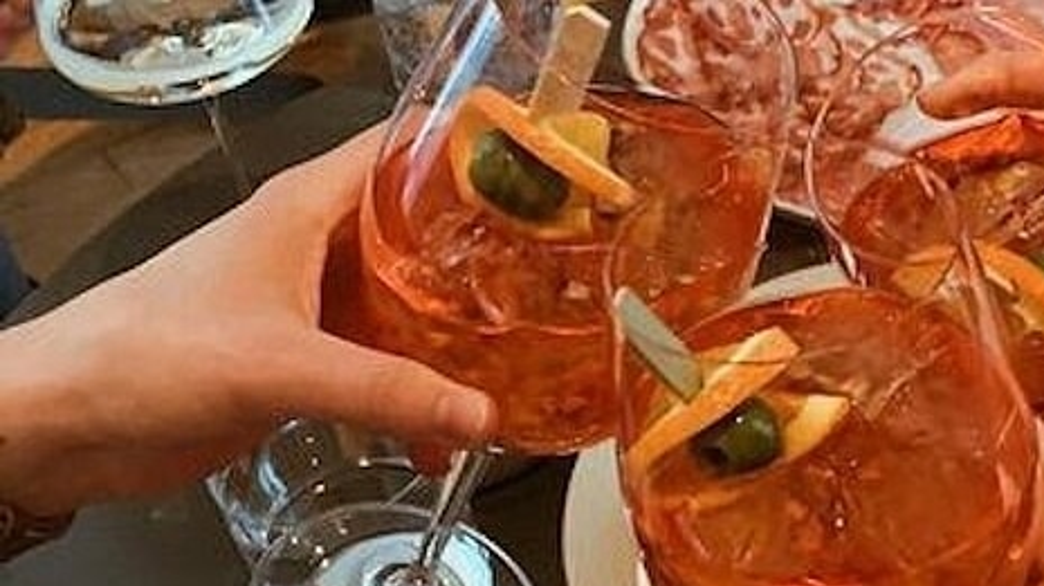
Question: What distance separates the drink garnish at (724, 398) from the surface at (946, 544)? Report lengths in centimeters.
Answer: 7.2

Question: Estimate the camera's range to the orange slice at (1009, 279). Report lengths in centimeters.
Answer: 101.7

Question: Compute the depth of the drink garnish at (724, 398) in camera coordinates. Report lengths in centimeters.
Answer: 94.8

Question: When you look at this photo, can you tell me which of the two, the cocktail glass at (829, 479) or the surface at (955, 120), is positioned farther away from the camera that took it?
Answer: surface at (955, 120)

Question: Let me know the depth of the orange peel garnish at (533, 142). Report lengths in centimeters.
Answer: 101.2

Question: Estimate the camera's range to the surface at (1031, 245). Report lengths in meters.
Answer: 1.031

